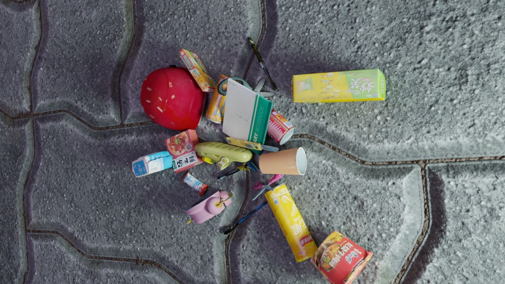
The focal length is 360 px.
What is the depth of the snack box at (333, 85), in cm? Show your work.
Opposite edges: (291, 89), (385, 84)
True size parallel to the image plane ≈ 24.0 cm
Size in pixels = √((385 − 291)² + (89 − 84)²) = 94 px
Depth = focal length × true size ÷ size in pixels = 360 × 24.0 ÷ 94 = 91.9 cm
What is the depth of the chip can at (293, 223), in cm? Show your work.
Opposite edges: (274, 187), (308, 258)
True size parallel to the image plane ≈ 22.3 cm
Size in pixels = √((308 − 274)² + (258 − 187)²) = 79 px
Depth = focal length × true size ÷ size in pixels = 360 × 22.3 ÷ 79 = 101.6 cm
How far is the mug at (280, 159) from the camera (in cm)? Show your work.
Opposite edges: (258, 161), (307, 161)
True size parallel to the image plane ≈ 13.8 cm
Size in pixels = 307 − 258 = 49 px
Depth = focal length × true size ÷ size in pixels = 360 × 13.8 ÷ 49 = 101.4 cm
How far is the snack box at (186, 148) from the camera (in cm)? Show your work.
Opposite edges: (180, 133), (190, 167)
True size parallel to the image plane ≈ 12.0 cm
Size in pixels = √((190 − 180)² + (167 − 133)²) = 35 px
Depth = focal length × true size ÷ size in pixels = 360 × 12.0 ÷ 35 = 123.4 cm
